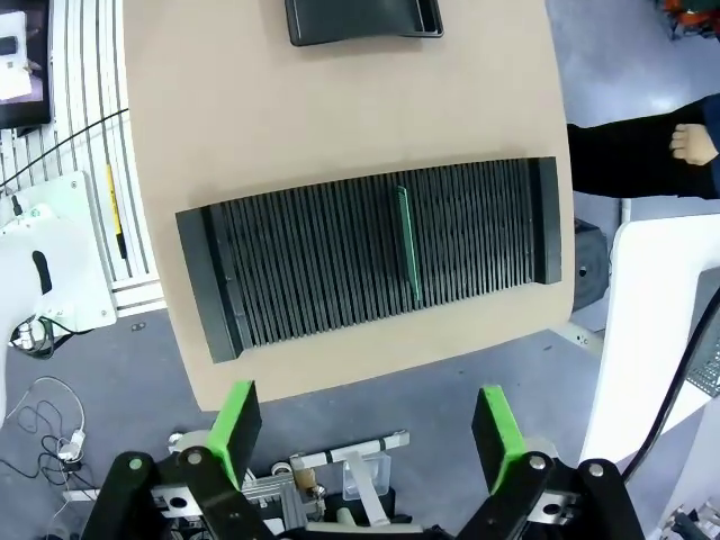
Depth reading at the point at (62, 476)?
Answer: 4.4 feet
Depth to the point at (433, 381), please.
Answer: 5.5 feet
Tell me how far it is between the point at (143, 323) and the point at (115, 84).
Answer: 3.4 feet
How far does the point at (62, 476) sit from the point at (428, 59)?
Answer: 6.9 feet
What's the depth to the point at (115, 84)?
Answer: 1.6 feet
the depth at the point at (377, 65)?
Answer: 1.5 feet
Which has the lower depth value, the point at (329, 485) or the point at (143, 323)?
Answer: the point at (143, 323)
